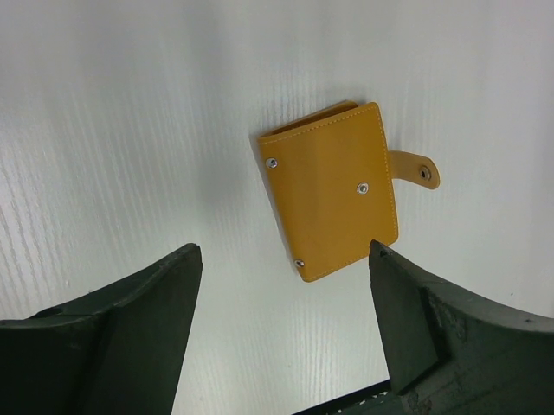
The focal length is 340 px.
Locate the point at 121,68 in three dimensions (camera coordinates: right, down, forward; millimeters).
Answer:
(-82, -71, 171)

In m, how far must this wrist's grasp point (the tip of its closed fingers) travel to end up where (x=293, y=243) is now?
0.073

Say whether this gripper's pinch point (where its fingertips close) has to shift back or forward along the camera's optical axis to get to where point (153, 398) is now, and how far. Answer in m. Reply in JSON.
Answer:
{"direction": "back", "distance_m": 0.053}

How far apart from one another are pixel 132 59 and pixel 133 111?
26mm

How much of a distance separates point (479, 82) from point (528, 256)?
18.2 cm

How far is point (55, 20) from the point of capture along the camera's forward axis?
0.157 metres

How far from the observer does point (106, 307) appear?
0.257 ft

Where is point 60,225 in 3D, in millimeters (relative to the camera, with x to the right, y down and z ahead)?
(-121, 9, 183)

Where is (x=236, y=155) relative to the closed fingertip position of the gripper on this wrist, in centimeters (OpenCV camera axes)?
(-2.8, -5.1, 5.4)

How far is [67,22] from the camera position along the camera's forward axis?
0.520 ft

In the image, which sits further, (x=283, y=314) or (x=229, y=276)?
(x=283, y=314)

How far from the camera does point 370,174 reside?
0.222 metres

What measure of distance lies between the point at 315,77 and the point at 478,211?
18.3 cm

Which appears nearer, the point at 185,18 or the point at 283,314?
the point at 185,18

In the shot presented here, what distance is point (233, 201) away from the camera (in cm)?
21.1

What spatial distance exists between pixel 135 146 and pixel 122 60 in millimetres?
44

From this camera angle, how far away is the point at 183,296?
0.123 m

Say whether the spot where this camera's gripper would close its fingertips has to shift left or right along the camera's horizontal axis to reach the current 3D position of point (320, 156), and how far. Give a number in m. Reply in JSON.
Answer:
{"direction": "right", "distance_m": 0.023}

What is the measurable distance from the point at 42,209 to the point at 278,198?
0.129m

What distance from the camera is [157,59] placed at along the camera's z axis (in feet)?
0.574

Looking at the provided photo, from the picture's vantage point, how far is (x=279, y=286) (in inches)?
9.45

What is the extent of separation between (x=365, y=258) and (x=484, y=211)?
4.55 inches

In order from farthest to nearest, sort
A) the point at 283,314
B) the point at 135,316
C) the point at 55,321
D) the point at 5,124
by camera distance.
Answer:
the point at 283,314
the point at 5,124
the point at 135,316
the point at 55,321

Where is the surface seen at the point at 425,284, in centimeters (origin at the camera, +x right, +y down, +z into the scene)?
(4.0, 2.1, 9.4)

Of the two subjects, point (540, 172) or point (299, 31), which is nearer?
point (299, 31)

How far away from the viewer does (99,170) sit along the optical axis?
0.594ft

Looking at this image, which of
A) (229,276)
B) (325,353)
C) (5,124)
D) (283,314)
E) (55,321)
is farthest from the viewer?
(325,353)
